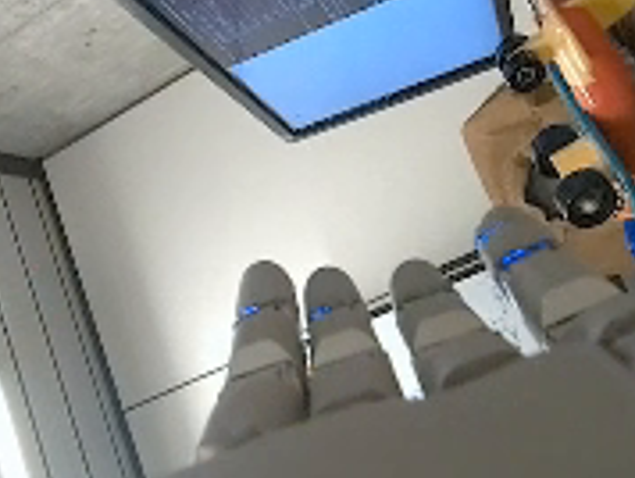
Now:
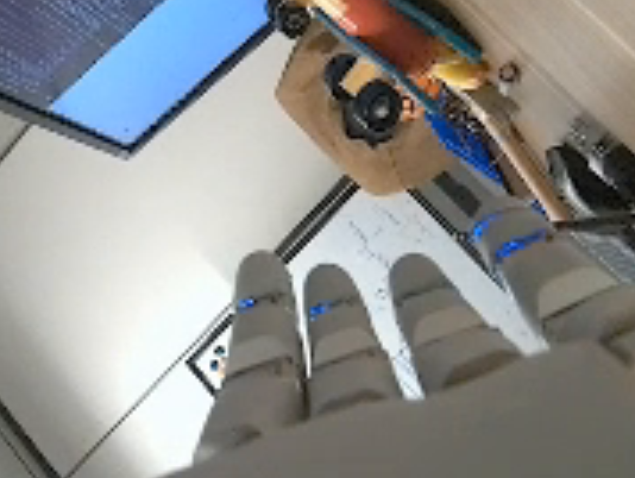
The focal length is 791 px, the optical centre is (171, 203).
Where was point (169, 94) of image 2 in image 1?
[355, 95]
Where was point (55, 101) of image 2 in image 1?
[238, 64]
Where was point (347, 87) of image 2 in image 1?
[557, 163]
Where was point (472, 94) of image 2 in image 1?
out of view
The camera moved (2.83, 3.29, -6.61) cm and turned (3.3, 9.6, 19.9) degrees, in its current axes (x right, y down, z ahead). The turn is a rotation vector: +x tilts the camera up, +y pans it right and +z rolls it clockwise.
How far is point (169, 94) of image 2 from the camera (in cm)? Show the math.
Same point in image 1: (355, 95)
Lens distortion: small, but non-square pixels can throw off triangulation
Depth: about 129.4 cm
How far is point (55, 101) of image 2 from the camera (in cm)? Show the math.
Same point in image 1: (238, 64)
Lens distortion: small, but non-square pixels can throw off triangulation
Depth: about 109.0 cm
